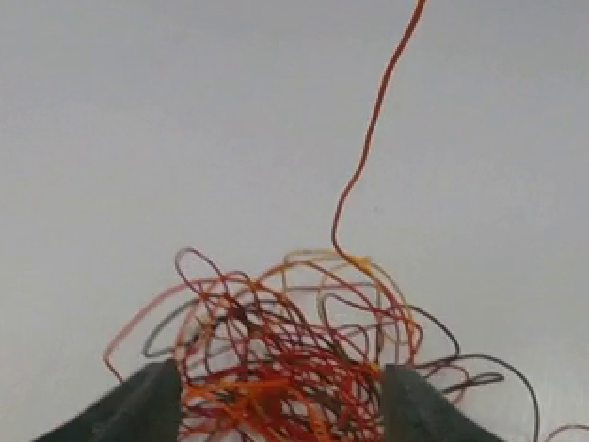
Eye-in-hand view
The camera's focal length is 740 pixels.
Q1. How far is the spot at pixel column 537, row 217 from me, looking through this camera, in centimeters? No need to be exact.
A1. 45 cm

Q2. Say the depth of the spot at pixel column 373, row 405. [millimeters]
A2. 356 mm

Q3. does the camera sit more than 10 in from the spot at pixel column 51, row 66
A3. yes

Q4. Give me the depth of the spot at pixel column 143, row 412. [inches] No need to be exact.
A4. 4 in

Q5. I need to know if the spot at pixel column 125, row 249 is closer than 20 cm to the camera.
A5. no

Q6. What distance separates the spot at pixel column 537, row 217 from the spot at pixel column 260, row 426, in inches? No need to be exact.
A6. 9 in

